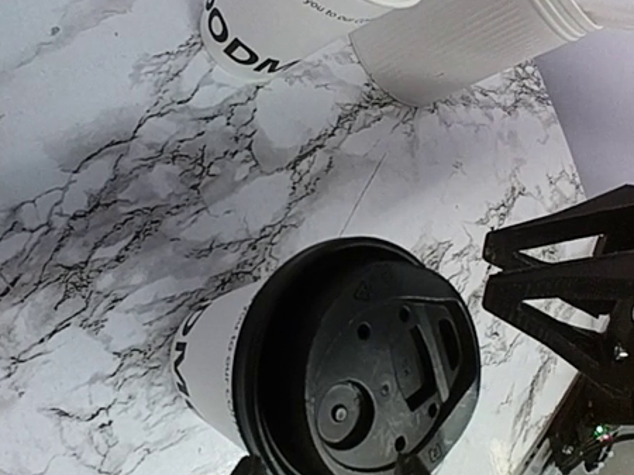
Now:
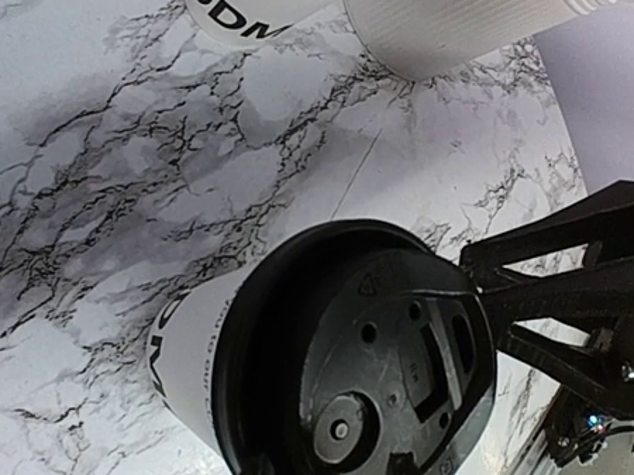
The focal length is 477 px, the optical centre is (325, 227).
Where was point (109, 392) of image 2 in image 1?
[136, 394]
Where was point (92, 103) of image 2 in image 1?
[120, 133]
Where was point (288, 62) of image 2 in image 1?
[297, 93]
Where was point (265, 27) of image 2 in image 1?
[275, 63]
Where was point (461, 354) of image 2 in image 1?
[447, 352]
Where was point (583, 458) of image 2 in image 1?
[589, 467]
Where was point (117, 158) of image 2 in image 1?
[144, 183]
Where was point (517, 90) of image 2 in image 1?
[518, 111]
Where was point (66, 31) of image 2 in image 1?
[95, 68]
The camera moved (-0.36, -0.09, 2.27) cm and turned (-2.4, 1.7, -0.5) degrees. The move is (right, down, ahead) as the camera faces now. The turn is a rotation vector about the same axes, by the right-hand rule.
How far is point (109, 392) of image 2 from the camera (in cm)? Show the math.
Match in image 1: (136, 394)
Lens distortion: too large to triangulate
Depth ≈ 17.7 cm
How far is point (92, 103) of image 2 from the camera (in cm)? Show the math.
Match in image 1: (120, 133)
Lens distortion: too large to triangulate
Depth ≈ 19.0 cm
